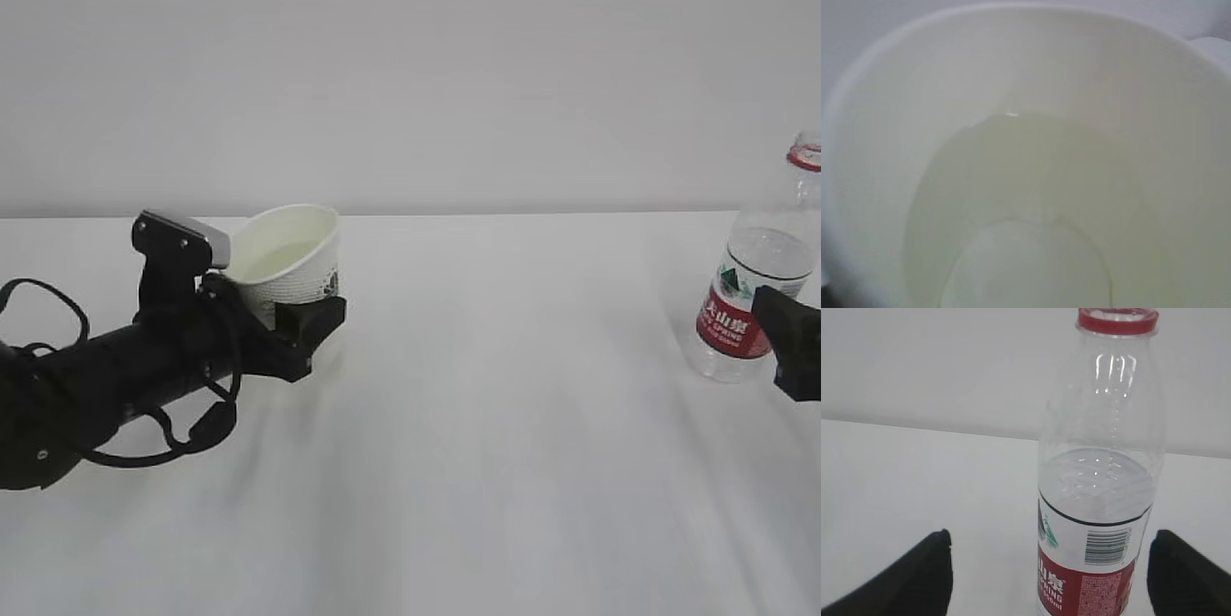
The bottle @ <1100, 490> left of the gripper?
Nope
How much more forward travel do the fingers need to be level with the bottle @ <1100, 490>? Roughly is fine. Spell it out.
Five centimetres
